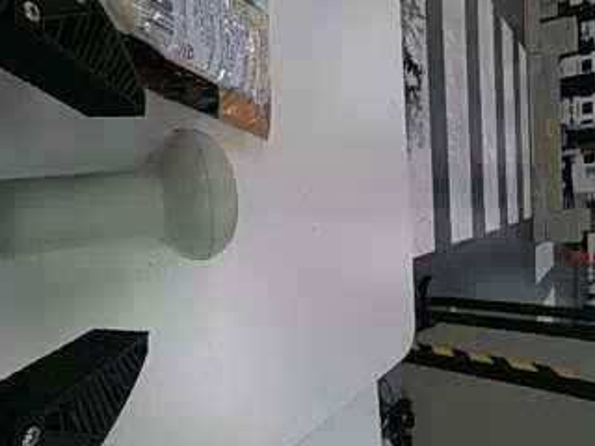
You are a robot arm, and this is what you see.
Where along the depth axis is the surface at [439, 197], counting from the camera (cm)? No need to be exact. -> Estimated at 274 cm.
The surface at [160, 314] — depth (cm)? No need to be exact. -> 25 cm.
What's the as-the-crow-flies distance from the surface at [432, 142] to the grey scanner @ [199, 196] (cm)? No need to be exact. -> About 269 cm apart.
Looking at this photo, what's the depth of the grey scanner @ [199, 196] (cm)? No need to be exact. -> It's 18 cm away.
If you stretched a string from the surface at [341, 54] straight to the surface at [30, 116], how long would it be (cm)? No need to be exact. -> They're about 30 cm apart.
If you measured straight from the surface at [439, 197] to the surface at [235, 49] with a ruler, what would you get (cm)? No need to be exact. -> 270 cm
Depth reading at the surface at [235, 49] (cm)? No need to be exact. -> Estimated at 24 cm.
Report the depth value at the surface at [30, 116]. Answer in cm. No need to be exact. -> 19 cm or so.
